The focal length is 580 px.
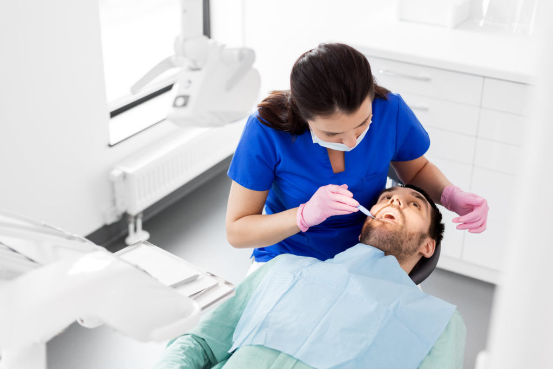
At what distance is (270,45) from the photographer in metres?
3.33

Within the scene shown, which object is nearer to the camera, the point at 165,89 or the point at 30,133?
the point at 30,133

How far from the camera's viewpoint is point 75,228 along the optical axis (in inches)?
105

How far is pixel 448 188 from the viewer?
1.82 meters

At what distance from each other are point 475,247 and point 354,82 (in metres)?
1.53

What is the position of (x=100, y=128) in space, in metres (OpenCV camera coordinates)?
(-0.79, -0.25, 2.63)

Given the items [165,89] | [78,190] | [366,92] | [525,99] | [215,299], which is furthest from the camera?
[165,89]

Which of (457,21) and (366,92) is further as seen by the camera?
(457,21)

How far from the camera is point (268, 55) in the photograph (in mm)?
3365

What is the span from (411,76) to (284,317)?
1.34 metres

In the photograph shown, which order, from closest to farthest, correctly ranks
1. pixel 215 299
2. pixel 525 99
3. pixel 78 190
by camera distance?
pixel 215 299, pixel 525 99, pixel 78 190

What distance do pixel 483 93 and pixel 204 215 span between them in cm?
155

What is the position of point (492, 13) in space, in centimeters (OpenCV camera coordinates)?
(100, -79, 270)

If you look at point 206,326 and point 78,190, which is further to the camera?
point 78,190

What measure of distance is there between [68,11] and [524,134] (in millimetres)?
2339

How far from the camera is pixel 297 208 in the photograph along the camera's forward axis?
1629 mm

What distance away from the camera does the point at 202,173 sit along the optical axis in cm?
337

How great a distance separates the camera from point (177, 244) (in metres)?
2.91

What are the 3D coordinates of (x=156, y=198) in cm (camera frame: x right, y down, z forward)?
(-60, 7, 292)

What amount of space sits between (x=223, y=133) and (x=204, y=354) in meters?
1.94

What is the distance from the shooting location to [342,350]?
4.72 feet

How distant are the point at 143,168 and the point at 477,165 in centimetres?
151

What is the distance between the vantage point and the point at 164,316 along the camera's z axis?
0.71m
